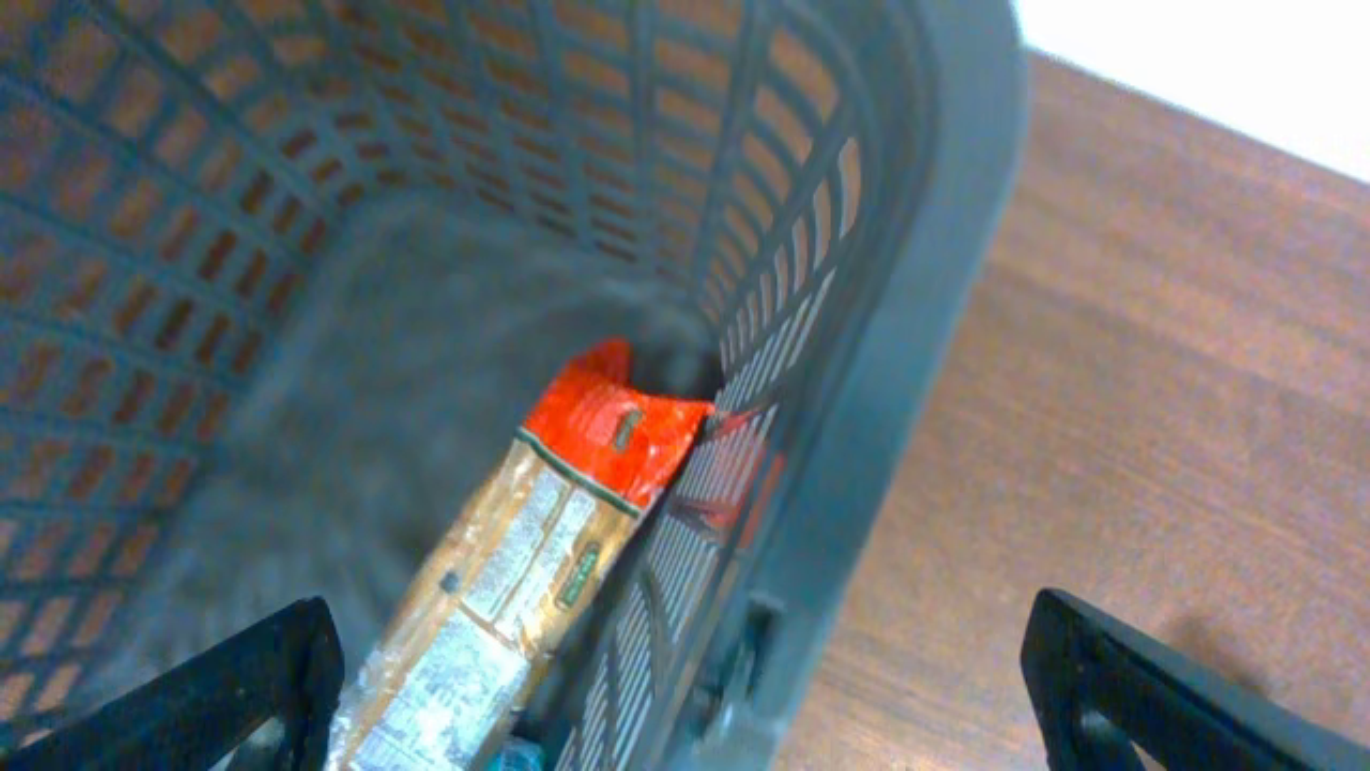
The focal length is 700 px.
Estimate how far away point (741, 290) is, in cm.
30.8
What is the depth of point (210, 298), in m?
0.328
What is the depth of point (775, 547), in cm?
12.6
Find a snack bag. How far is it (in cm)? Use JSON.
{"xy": [516, 568], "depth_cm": 32.1}
